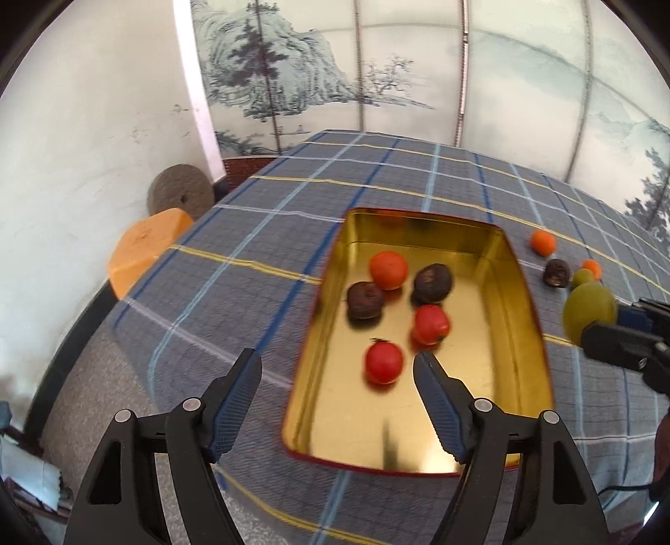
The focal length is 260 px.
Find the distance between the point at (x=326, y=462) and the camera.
Looking through the camera, the point at (x=326, y=462) is about 11 cm away.
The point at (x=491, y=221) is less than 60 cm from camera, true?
yes
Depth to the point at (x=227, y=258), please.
Relative to the camera, the point at (x=227, y=258) sits at a depth of 30 cm.
